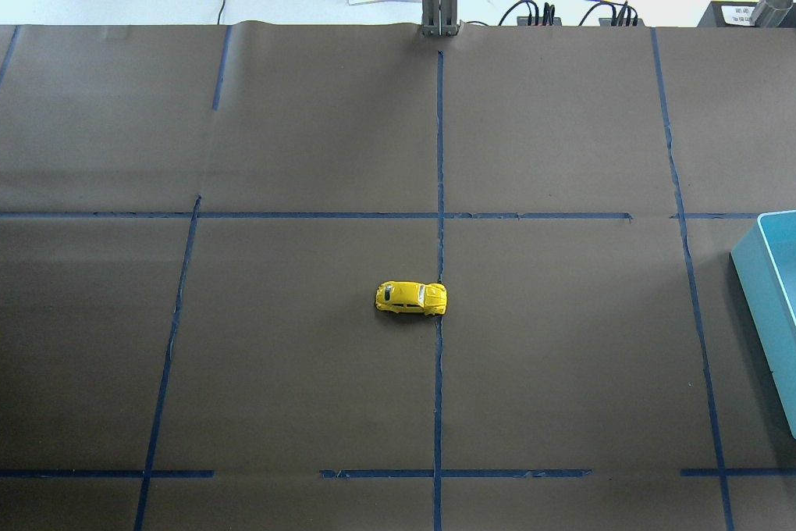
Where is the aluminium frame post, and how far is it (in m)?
(438, 17), 0.989 m
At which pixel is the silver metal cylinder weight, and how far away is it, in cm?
(769, 13), 107.9 cm
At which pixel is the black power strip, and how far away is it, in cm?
(626, 18), 112.5 cm
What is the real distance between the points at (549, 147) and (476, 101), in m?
0.158
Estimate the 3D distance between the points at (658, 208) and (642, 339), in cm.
22.9
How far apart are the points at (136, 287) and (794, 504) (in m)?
1.012
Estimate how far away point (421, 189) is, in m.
0.915
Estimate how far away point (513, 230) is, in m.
0.891
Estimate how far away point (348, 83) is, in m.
0.987
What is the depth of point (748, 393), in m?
0.796
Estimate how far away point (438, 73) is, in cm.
99.9
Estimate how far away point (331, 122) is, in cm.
96.4
